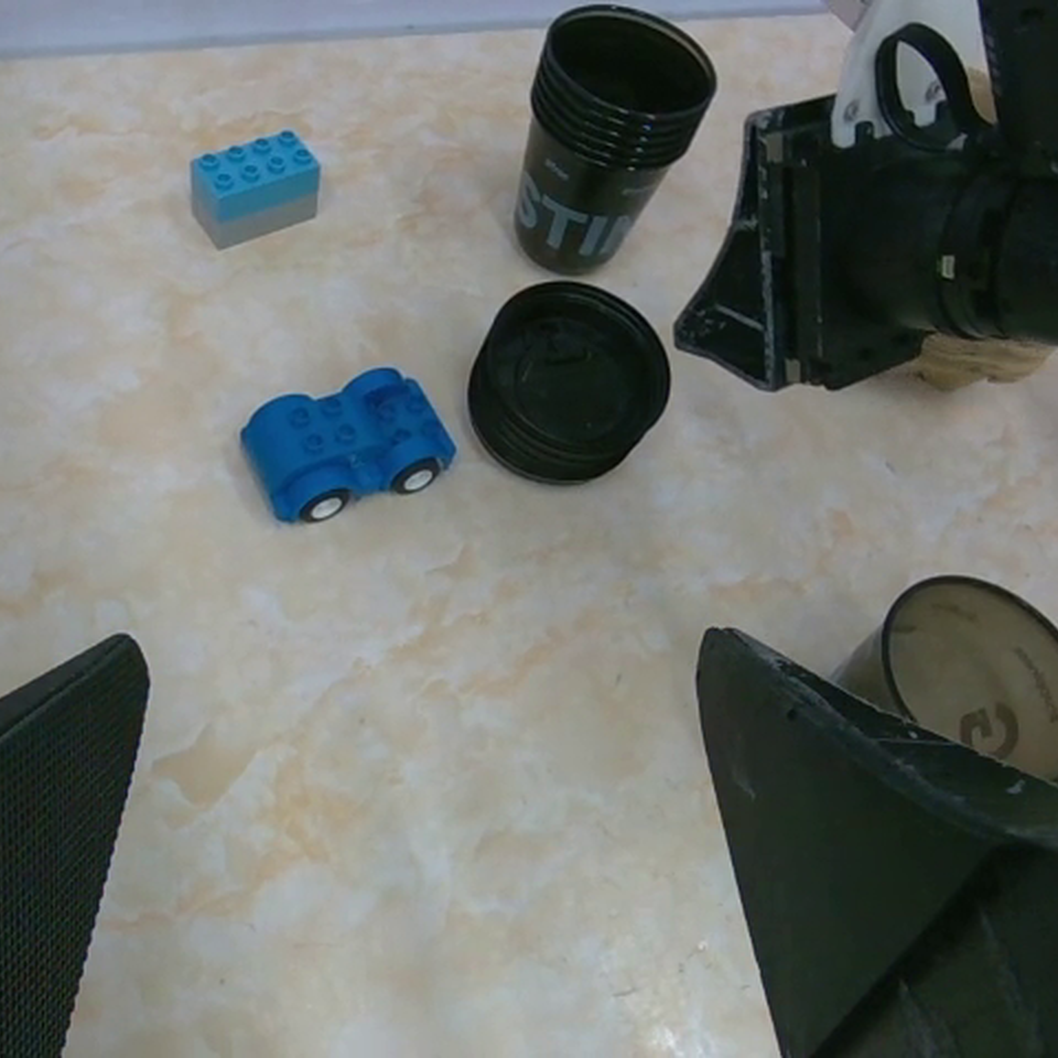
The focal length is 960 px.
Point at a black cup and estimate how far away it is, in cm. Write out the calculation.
Location: (589, 186)
Edge pixels: (531, 124), (674, 162)
Apparent size = sqrt((674 - 531)^2 + (162 - 124)^2) = 148 px
Actual size ≈ 7.5 cm
Depth = focal length * actual size / apparent size = 960 * 7.5 / 148 = 48.6 cm
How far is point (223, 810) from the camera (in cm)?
38.7
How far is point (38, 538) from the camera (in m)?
0.431
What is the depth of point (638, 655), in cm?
45.2
